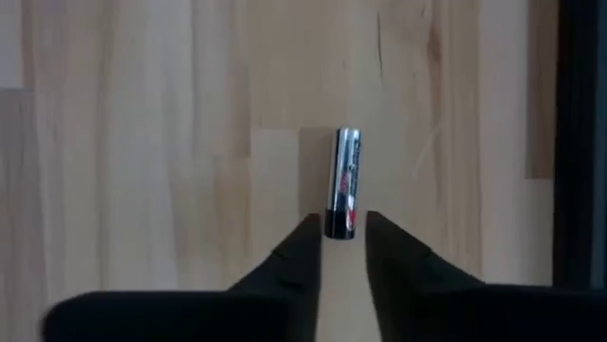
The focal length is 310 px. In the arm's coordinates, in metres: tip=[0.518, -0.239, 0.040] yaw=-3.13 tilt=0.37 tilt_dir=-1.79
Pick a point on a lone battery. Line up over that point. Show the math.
Lone battery: pixel (343, 182)
Spot straight below the gripper: (320, 212)
Error right in the picture: about 0.009 m
Error up in the picture: about 0.014 m
Picture right, in the arm's axes = (cos(yaw), sin(yaw)) = (cos(-3.13), sin(-3.13)) = (-1.000, -0.012)
Picture up, in the arm's axes = (-sin(yaw), cos(yaw)) = (0.012, -1.000)
Move = error right * picture right + error up * picture up = 0.009 * (-1.000, -0.012) + 0.014 * (0.012, -1.000) = (-0.009, -0.014) m
Goal = tip + move = (0.518, -0.239) + (-0.009, -0.014) = (0.509, -0.253) m
Length of the move = sqrt((-0.009)^2 + (-0.014)^2) = 0.017 m
Lined up to begin with (within 0.02 m)? 0.017 < 0.02, so yes
